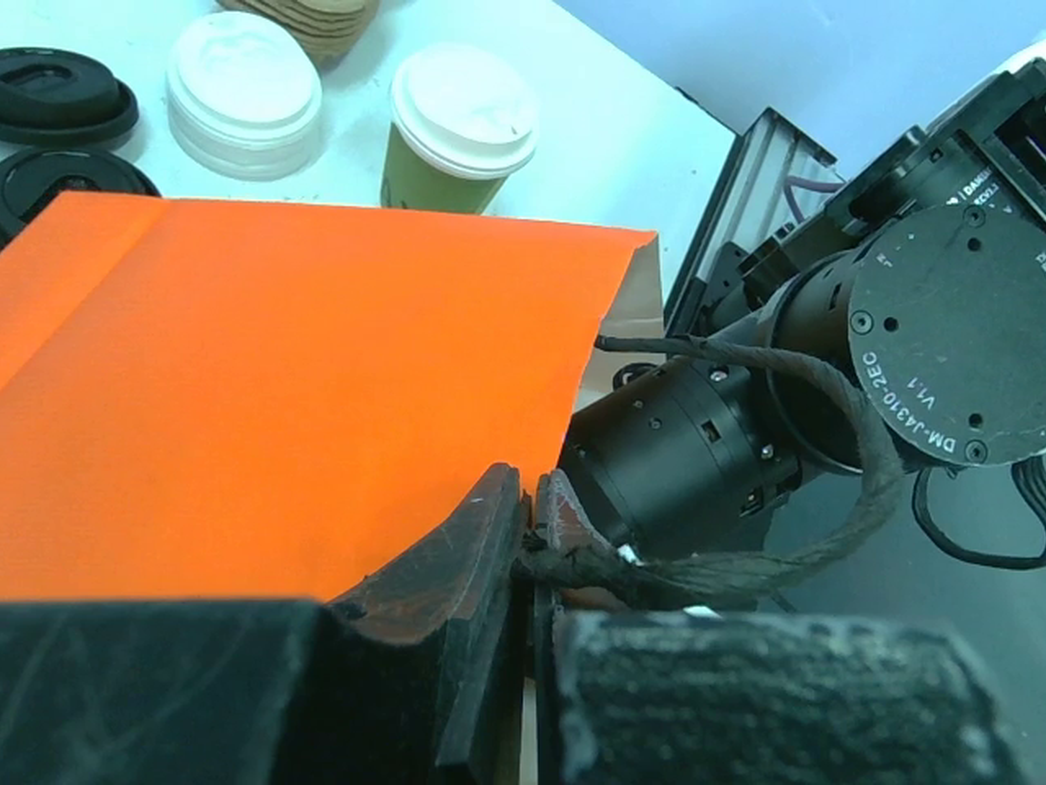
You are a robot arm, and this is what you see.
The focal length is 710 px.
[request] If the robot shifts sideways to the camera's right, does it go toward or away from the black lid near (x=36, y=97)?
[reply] Away from.
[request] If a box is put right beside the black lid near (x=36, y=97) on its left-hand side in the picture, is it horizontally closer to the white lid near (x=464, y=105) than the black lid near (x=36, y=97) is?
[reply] No.
